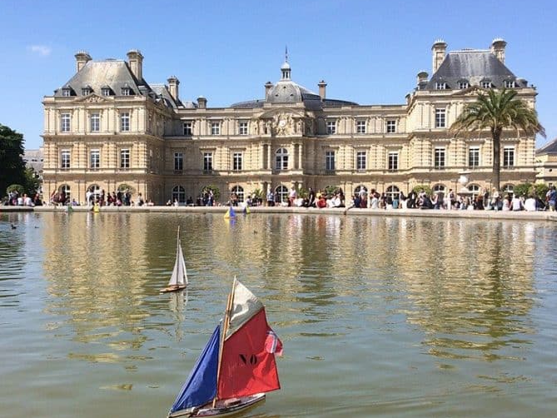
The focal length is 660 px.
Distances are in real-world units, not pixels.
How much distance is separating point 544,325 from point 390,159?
6572 centimetres

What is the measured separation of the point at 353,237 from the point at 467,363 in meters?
17.6

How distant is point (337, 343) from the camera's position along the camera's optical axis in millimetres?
8292

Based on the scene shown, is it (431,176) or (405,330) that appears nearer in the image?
(405,330)

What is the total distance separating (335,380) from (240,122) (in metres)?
70.3

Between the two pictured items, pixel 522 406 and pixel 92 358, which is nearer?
pixel 522 406

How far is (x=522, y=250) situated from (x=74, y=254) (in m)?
13.2

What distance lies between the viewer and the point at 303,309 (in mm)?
10547

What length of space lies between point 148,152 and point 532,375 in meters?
65.7

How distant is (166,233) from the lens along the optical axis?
26.8m

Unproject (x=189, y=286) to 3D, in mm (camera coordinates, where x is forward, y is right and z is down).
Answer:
(12623, -1715, 1498)

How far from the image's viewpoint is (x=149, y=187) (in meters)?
70.2

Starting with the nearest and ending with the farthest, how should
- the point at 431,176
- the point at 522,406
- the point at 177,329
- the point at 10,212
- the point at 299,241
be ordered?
the point at 522,406 → the point at 177,329 → the point at 299,241 → the point at 10,212 → the point at 431,176

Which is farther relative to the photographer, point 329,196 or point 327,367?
point 329,196

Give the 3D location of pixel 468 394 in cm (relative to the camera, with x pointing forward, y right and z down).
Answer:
(644, 183, 179)

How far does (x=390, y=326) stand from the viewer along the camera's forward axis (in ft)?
30.4

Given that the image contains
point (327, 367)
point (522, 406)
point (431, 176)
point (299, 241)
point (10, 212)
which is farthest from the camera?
point (431, 176)

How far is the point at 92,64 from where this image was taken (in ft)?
236

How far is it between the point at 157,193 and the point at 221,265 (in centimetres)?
5886

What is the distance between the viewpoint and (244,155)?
247 feet

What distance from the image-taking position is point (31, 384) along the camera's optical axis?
6.54 m

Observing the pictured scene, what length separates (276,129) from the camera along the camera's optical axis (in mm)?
73010

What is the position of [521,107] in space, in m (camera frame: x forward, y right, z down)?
(50.87, 18.37, -7.65)
